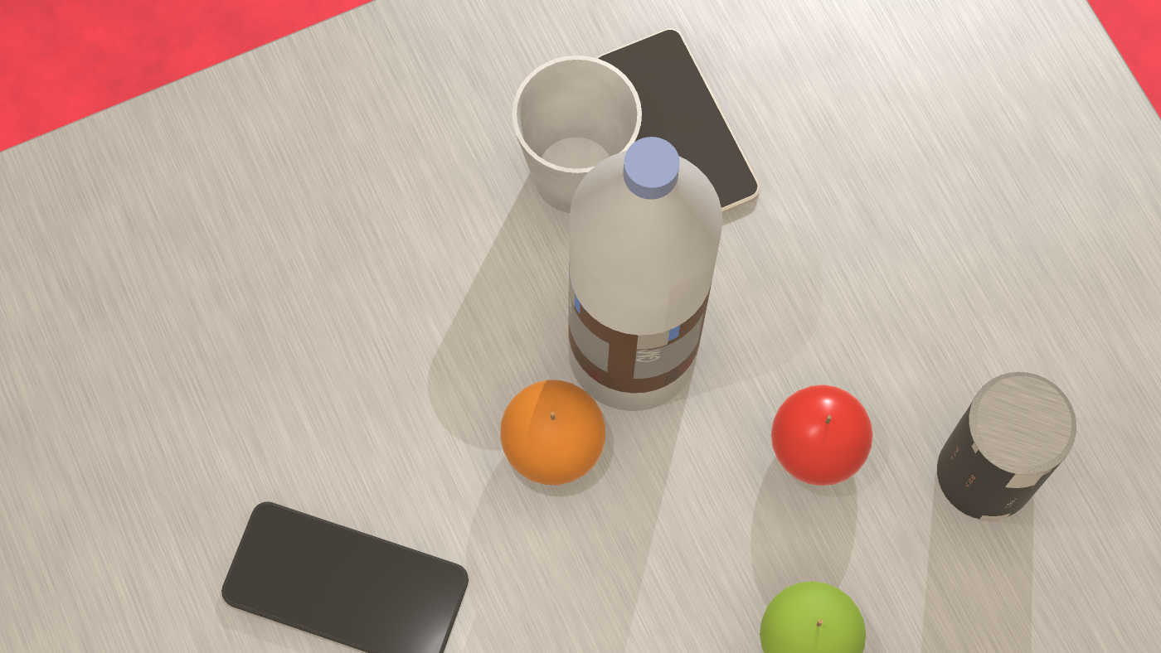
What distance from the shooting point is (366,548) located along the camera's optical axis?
52.32 inches

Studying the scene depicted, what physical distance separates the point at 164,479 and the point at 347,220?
0.219 m

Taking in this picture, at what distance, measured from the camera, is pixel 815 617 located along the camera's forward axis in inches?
49.70

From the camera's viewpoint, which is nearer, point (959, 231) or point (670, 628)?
point (670, 628)

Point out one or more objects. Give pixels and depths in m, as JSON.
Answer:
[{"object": "cup", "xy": [573, 122], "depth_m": 1.417}, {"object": "phone", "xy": [343, 583], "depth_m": 1.321}]

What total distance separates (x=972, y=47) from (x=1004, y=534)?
0.360 metres

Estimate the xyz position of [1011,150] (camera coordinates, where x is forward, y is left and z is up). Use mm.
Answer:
(1438, -305, 125)

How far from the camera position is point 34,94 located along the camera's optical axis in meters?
2.444

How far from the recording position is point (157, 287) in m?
1.397

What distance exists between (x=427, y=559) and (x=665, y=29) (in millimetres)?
422

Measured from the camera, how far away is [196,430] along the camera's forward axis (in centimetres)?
136.3

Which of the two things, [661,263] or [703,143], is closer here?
[661,263]

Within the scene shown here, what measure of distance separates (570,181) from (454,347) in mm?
143

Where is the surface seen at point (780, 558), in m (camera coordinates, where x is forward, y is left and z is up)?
(1.338, -0.132, -0.153)

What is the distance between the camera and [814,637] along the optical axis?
125.9 cm

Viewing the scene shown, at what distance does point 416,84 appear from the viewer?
1.451 metres

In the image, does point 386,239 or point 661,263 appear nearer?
point 661,263

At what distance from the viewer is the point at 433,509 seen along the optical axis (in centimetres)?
134.7
